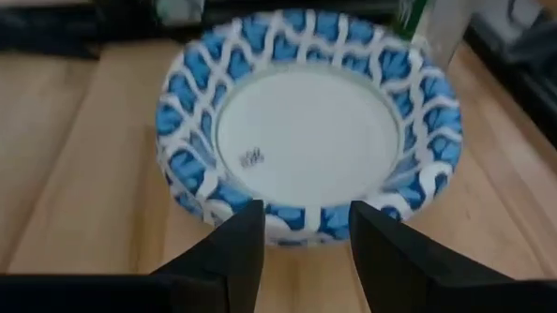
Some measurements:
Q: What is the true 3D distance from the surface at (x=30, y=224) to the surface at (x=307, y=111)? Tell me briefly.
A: It's about 20.7 cm.
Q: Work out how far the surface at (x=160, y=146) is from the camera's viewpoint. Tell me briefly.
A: I'd estimate 17.3 cm.
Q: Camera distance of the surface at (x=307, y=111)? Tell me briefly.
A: That's 23.3 cm.
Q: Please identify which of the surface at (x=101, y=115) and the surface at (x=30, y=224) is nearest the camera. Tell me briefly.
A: The surface at (x=30, y=224) is the nearer one.
